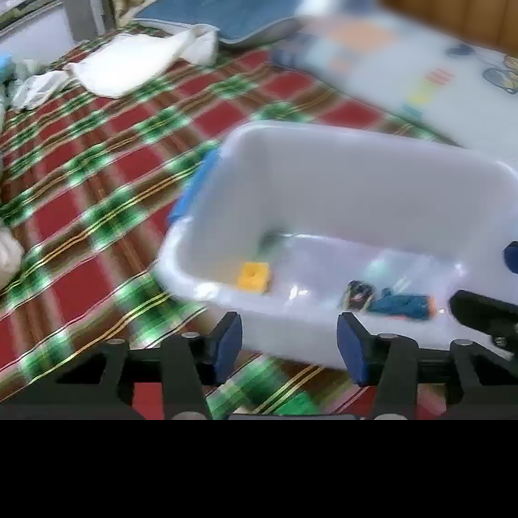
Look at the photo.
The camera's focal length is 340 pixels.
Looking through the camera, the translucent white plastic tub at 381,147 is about 28.3 cm away.
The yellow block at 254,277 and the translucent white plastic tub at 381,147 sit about 17.9 cm from each other.
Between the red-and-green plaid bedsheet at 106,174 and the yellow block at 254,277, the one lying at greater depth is the red-and-green plaid bedsheet.
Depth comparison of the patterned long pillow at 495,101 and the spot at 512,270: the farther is the patterned long pillow at 495,101.
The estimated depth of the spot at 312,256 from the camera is 37.2 cm.
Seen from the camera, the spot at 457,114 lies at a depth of 47.0 cm.
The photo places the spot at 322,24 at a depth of 68.0 cm.
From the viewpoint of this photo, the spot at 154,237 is 41.8 cm away.
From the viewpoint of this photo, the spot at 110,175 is 51.5 cm away.
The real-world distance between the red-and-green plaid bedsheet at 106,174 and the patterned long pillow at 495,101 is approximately 66.0 cm.
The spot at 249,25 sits 77.5 cm from the camera.
